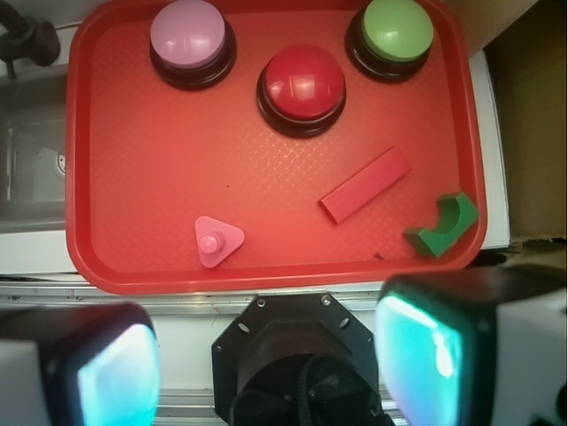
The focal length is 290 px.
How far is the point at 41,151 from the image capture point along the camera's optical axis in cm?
29.3

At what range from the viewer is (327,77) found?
261 mm

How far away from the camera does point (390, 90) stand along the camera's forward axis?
0.963 feet

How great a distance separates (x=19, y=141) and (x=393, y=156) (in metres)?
0.394

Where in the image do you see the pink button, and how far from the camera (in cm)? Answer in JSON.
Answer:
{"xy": [188, 35], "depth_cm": 26.0}

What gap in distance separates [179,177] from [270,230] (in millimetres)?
102

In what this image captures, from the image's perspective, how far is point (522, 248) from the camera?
0.295m

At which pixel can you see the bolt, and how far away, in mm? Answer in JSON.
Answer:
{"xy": [217, 240], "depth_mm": 268}

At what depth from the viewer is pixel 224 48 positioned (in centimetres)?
27.0

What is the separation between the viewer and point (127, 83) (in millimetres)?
287

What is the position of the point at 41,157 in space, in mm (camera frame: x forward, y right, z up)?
(293, -242, 63)

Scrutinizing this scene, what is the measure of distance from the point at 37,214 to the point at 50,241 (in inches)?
1.29

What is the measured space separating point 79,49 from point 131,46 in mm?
54

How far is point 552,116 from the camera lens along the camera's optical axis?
0.836ft

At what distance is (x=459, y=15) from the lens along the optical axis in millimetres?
286

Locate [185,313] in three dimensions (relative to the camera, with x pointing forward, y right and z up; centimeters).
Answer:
(27.9, -8.1, -9.3)
